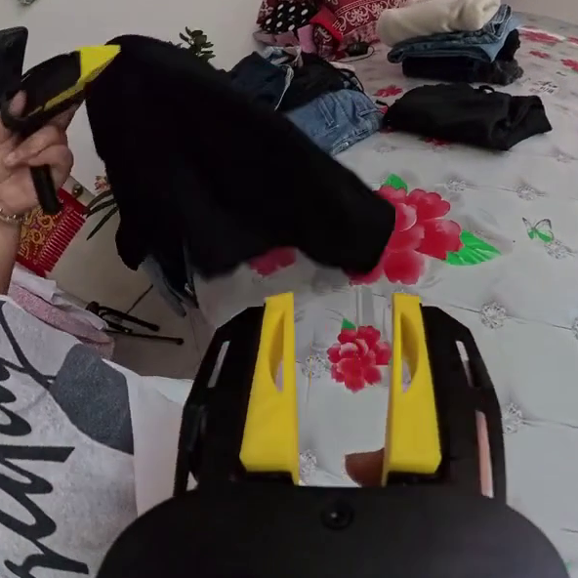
| the point at 354,327 camera distance | 33.8cm |
| closer one (the point at 452,205, the point at 478,319) | The point at 478,319 |
| further back: the point at 146,325 or the point at 508,326 | The point at 146,325 |
| the point at 562,240 depth | 24.6cm |
